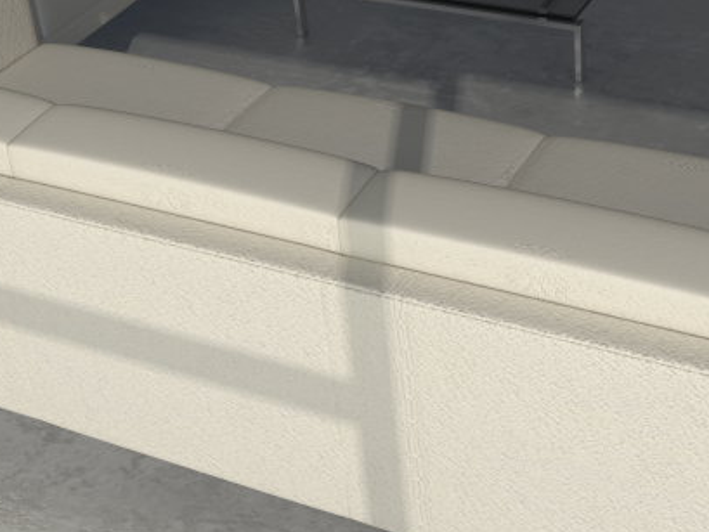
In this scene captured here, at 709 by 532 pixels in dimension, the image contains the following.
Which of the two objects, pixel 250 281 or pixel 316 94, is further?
pixel 316 94

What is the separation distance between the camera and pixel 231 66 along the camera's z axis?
382 cm

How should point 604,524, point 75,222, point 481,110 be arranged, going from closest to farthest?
point 604,524 → point 75,222 → point 481,110

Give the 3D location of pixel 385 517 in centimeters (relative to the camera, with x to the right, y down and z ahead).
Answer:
(4, 36, 225)

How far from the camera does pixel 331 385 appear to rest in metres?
2.15

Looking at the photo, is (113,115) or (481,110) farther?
(481,110)

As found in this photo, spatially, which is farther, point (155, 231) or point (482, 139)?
point (482, 139)

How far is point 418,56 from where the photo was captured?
12.4ft

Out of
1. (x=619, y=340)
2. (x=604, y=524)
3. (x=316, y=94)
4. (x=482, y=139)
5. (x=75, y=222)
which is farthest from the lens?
(x=316, y=94)

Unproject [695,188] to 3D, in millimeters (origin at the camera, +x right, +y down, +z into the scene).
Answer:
(558, -128, 2510)

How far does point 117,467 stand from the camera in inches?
105

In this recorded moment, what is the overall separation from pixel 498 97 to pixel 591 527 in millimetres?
1680

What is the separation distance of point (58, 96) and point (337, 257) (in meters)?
1.09

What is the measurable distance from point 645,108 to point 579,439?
1.64m

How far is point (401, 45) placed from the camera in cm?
383

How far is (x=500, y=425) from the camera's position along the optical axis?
2034mm

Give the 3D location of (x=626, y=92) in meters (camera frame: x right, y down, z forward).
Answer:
(0.63, -0.40, 3.54)

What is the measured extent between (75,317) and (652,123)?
158 centimetres

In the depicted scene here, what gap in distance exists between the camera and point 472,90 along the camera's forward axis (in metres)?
3.61

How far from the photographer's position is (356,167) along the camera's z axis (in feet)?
7.03

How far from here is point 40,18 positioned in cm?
350

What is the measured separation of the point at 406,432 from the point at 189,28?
213 centimetres

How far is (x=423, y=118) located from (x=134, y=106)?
0.56 m
